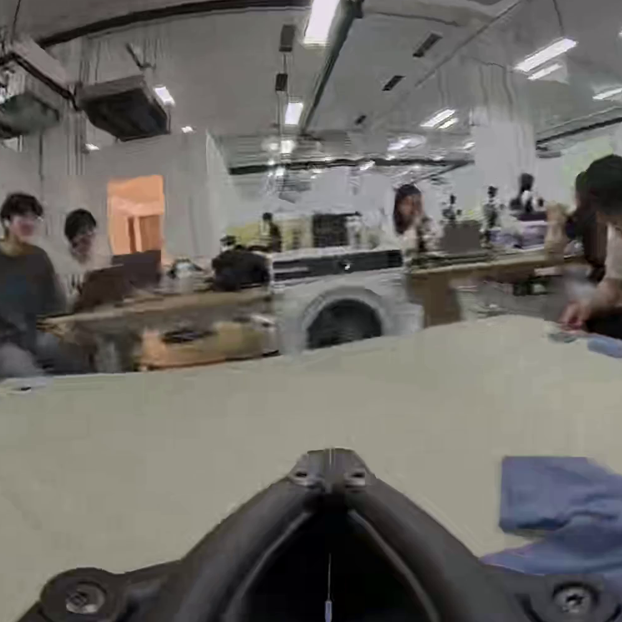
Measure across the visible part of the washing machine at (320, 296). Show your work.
True size ≈ 57.6 cm
Opposite edges: (275, 305), (405, 282)
Apparent size = √((405 - 275)² + (305 - 282)²) = 132 px
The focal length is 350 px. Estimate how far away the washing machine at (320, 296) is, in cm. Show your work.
Depth = focal length × true size / apparent size = 350 × 57.6 / 132 = 152.7 cm
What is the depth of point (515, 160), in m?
5.973
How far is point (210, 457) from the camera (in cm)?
55.3
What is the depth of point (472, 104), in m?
6.122
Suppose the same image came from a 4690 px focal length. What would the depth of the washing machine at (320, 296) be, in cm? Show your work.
Depth = focal length × true size / apparent size = 4690 × 57.6 / 132 = 2046.5 cm
